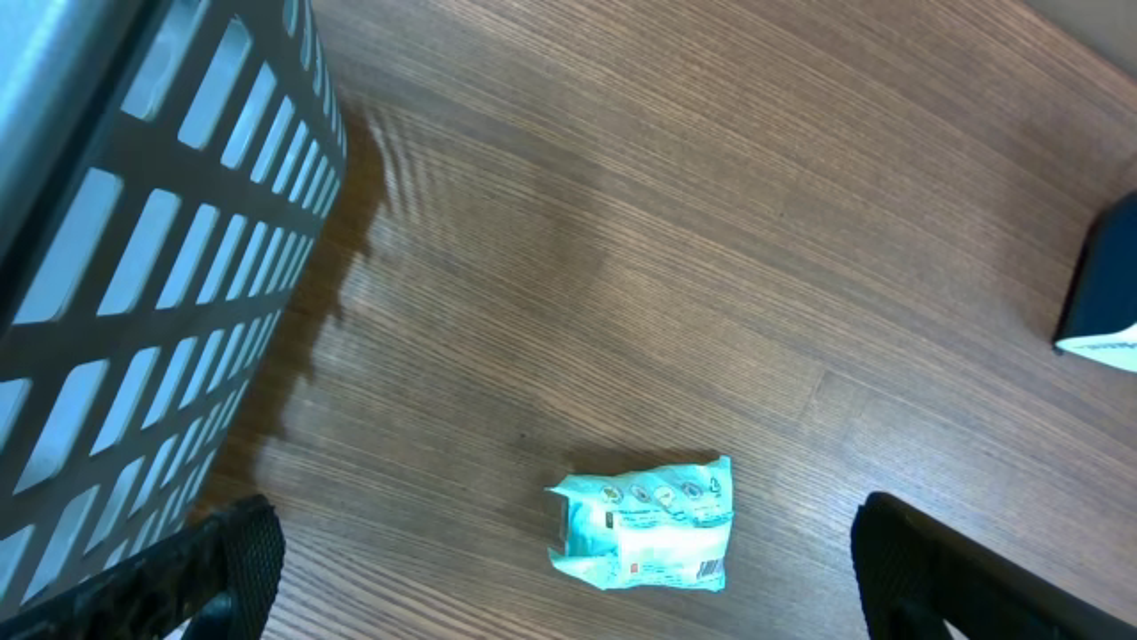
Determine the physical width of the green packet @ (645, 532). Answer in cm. 6.1 centimetres.
